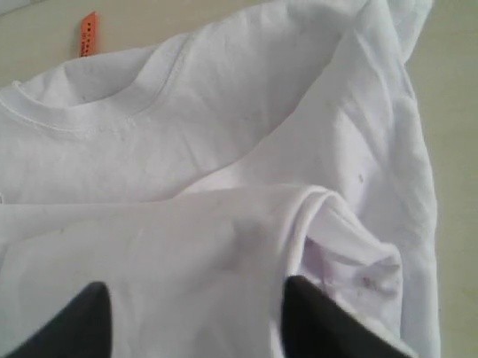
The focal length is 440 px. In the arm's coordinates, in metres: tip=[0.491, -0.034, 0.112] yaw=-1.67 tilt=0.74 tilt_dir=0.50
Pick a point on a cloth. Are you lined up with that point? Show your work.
Cloth: pixel (286, 93)
Going straight down, the gripper lands at: (294, 310)
Gap right in the image ≈ 0.002 m
Gap up in the image ≈ 0.115 m
Image right, in the arm's axes = (cos(yaw), sin(yaw)) = (cos(-1.67), sin(-1.67)) = (-0.099, -0.995)
Image up, in the arm's axes = (-sin(yaw), cos(yaw)) = (0.995, -0.099)
Move = gap right · image right + gap up · image up = 0.002 · (-0.099, -0.995) + 0.115 · (0.995, -0.099) = (0.114, -0.013) m
Target = tip + move = (0.491, -0.034) + (0.114, -0.013) = (0.605, -0.047) m
Length of the move = √(0.114² + (-0.013)²) = 0.115 m
Lined up (within 0.02 m)? 0.115 ≥ 0.02, so no
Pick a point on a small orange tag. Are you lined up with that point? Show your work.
Small orange tag: pixel (89, 27)
Going straight down, the gripper lands at: (294, 310)
Gap right in the image ≈ -0.143 m
Gap up in the image ≈ 0.200 m
Image right, in the arm's axes = (cos(yaw), sin(yaw)) = (cos(-1.67), sin(-1.67)) = (-0.099, -0.995)
Image up, in the arm's axes = (-sin(yaw), cos(yaw)) = (0.995, -0.099)
Move = gap right · image right + gap up · image up = -0.143 · (-0.099, -0.995) + 0.200 · (0.995, -0.099) = (0.213, 0.122) m
Target = tip + move = (0.491, -0.034) + (0.213, 0.122) = (0.704, 0.088) m
Length of the move = √(0.213² + 0.122²) = 0.245 m
Lined up (within 0.02 m)? 0.245 ≥ 0.02, so no
